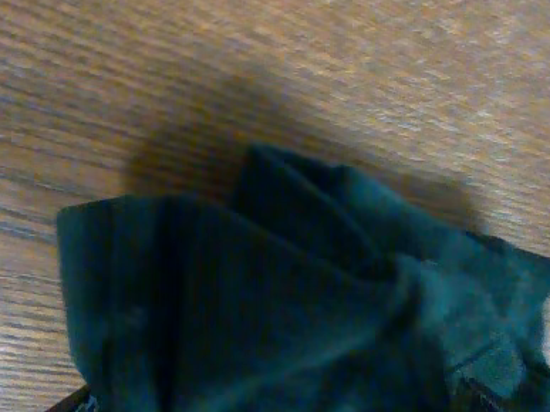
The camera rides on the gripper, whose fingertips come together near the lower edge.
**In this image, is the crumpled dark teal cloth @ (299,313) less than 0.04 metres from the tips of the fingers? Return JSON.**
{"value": true}

